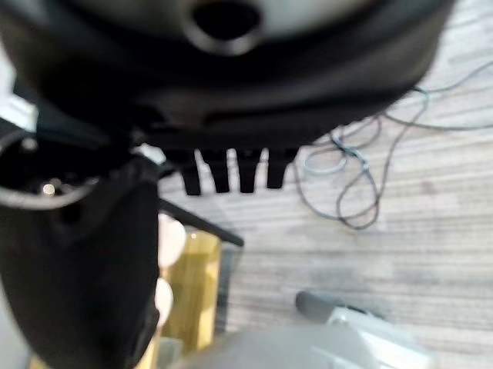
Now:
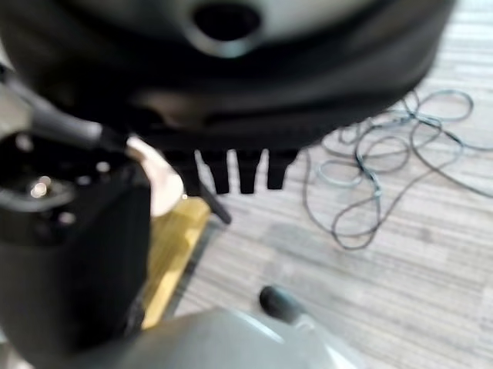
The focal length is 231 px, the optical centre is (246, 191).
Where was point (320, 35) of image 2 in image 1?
on the gripper
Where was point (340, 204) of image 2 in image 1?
[336, 189]
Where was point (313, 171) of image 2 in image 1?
[300, 168]
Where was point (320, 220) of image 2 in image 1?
[324, 211]
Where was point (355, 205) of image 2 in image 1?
[350, 185]
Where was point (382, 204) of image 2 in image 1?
[374, 174]
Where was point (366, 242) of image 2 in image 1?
[374, 216]
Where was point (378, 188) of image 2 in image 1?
[364, 162]
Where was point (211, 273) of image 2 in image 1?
[244, 298]
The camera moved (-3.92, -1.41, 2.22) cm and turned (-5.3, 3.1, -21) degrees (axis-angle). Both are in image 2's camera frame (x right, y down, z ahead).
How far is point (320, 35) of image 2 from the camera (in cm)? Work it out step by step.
In image 1: it moves with the camera, so can't triangulate
Estimated depth ≈ 4.8 cm
